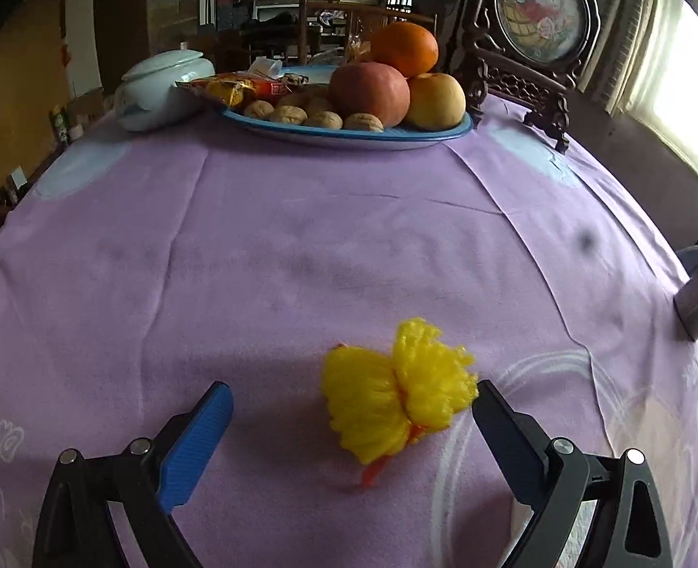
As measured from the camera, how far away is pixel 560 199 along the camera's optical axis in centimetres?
25.9

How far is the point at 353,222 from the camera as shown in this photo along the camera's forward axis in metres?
0.183

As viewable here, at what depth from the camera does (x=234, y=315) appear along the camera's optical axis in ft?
0.443

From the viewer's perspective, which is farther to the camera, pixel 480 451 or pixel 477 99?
pixel 477 99

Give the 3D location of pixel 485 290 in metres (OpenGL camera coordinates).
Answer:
(0.080, -0.003, -0.161)

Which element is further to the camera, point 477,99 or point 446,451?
point 477,99

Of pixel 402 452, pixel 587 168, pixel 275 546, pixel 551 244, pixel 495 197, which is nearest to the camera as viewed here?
pixel 275 546

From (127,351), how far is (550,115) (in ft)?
2.066

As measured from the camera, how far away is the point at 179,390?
0.109m

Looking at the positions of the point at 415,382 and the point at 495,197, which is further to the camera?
the point at 495,197

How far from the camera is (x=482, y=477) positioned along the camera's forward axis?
0.098m

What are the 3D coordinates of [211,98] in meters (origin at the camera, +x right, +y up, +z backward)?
(-0.133, 0.182, -0.226)

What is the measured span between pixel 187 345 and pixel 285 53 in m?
4.178

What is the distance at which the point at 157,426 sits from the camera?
0.097m

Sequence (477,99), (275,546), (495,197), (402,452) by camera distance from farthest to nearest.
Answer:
(477,99)
(495,197)
(402,452)
(275,546)

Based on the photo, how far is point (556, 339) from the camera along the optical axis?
145mm

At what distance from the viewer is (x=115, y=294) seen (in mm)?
133

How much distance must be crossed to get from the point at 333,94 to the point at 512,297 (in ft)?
0.782

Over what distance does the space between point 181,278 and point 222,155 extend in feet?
0.454

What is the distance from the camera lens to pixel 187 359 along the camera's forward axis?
11.8 cm

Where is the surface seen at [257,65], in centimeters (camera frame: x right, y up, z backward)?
(-12.1, 29.0, -30.2)

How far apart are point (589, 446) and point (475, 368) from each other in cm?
8.8

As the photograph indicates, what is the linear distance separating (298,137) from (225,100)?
0.086m
